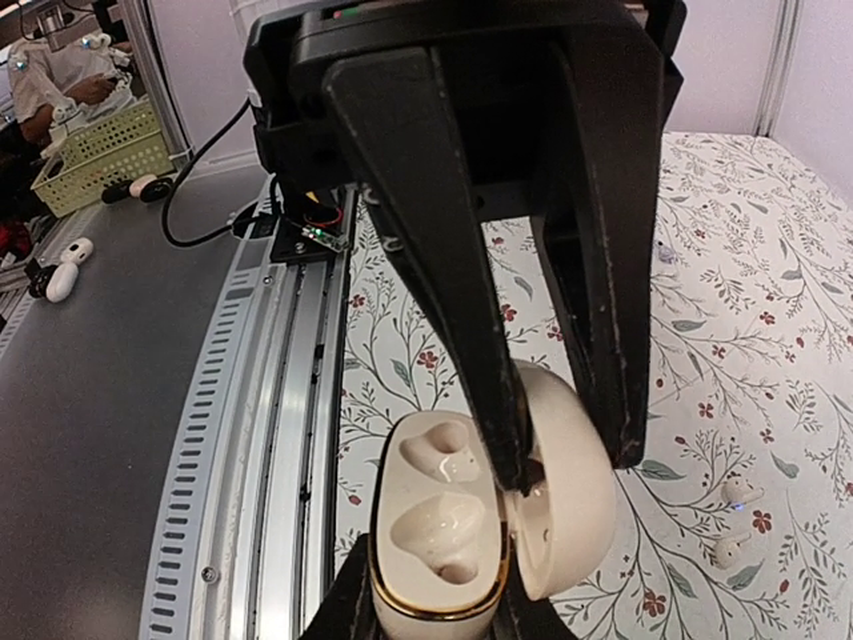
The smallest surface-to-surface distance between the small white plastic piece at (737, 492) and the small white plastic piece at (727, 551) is 0.8 inches.
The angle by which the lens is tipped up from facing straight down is 43°.
